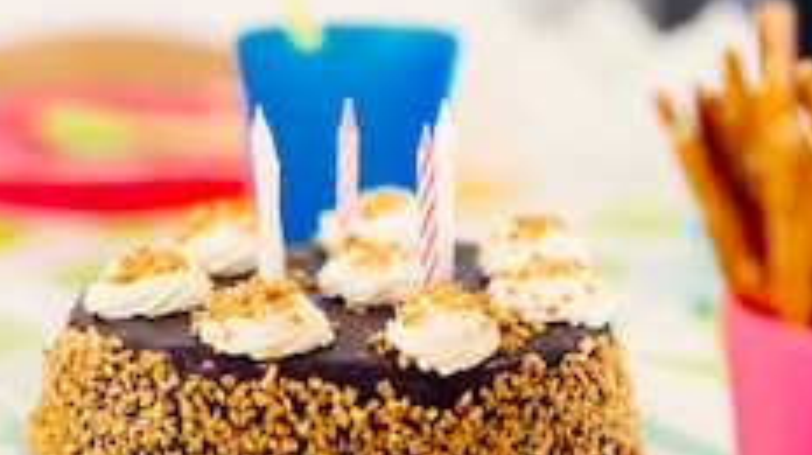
camera depth of the birthday cake: 72.0 cm.
measured distance the birthday cake @ <341, 393> to the spot at pixel <152, 397>: 4.7 cm.
depth of the spot at pixel <152, 397>: 73.3 cm.
depth of the spot at pixel <750, 183>: 60.1 cm.
range to the spot at pixel <747, 113>: 59.7 cm.
camera-to-spot at pixel <323, 365> distance: 72.5 cm.
